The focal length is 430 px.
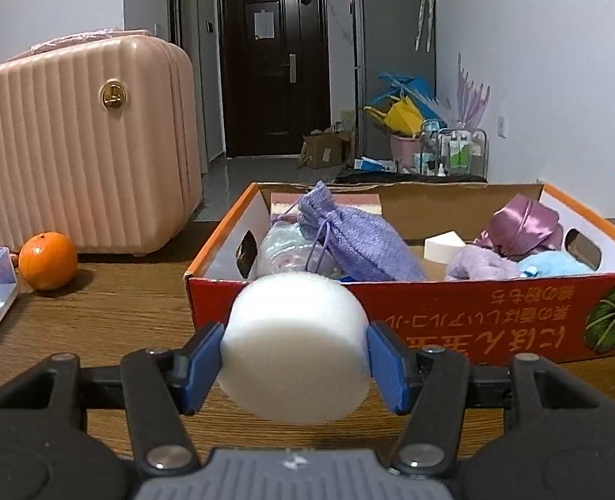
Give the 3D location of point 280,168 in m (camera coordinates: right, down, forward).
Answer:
(-0.270, -0.805, 4.215)

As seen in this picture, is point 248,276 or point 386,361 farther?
point 248,276

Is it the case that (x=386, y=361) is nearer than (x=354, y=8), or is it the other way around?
(x=386, y=361)

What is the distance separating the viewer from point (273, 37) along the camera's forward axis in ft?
13.933

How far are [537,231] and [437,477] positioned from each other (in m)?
0.313

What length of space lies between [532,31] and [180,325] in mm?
1544

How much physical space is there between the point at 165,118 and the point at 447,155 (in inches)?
64.67

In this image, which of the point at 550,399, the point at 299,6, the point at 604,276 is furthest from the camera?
the point at 299,6

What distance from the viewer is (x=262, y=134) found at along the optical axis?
15.380ft

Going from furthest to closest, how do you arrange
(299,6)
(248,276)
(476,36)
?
(299,6) → (476,36) → (248,276)

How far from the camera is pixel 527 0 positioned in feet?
4.047

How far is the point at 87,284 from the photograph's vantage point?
39.5cm

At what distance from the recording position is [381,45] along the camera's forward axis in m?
2.662

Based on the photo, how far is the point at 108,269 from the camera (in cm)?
42.9

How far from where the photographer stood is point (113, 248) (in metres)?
0.434

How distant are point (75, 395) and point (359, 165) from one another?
2.864 metres

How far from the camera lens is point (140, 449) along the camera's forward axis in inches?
2.46

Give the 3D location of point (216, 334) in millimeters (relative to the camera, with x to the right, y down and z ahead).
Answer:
(-30, 28, 137)

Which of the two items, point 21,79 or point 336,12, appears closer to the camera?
point 21,79

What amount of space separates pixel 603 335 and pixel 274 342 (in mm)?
245

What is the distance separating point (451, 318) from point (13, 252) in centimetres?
48.7

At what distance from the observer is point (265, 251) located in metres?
0.344

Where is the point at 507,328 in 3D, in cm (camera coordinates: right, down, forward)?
(12.5, 5.0, 24.7)
